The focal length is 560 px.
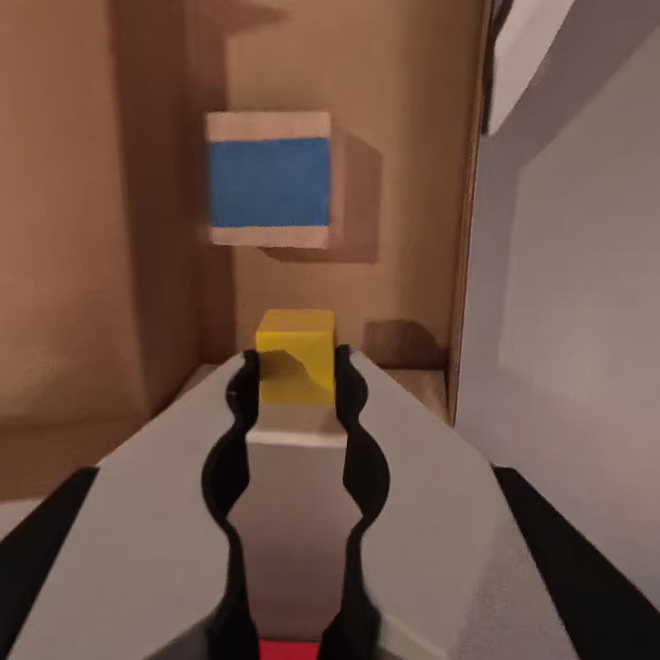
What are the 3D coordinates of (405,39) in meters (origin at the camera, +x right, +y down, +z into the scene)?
(0.024, -0.094, 0.207)

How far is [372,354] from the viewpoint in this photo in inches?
8.94

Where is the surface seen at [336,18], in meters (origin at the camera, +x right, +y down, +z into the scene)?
(0.001, -0.102, 0.209)

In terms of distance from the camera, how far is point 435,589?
0.071 meters

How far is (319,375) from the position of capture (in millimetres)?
144

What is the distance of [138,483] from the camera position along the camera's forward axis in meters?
0.087

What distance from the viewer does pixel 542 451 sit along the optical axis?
0.742ft

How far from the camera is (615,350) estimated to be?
0.216 m

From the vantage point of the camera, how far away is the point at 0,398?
0.169 meters

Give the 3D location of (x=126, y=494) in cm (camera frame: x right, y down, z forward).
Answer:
(-3.3, 2.7, 8.5)

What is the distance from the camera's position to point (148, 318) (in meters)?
0.188

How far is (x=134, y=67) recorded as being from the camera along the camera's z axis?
179mm

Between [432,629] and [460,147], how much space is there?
0.178 meters
